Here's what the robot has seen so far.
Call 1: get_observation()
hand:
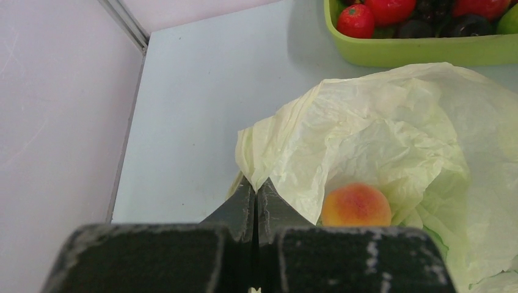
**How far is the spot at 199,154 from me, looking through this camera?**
46.1 cm.

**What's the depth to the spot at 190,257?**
3.2 cm.

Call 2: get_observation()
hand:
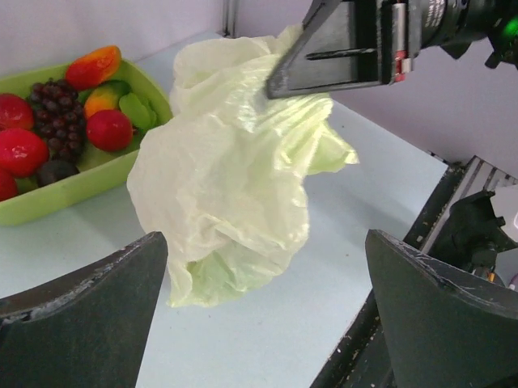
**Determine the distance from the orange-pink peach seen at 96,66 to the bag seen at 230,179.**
54.8 cm.

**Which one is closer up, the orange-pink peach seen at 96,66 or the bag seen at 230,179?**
The bag.

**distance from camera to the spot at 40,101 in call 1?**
40.7 cm.

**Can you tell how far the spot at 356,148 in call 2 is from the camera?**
72.8 cm.

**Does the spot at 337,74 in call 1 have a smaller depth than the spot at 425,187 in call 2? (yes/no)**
Yes.

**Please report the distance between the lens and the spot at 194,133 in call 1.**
48.2 cm.

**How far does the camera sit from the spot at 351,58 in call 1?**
44.7 cm.

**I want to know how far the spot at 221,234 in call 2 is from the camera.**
23.8 cm.

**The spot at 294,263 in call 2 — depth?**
55.2 cm.

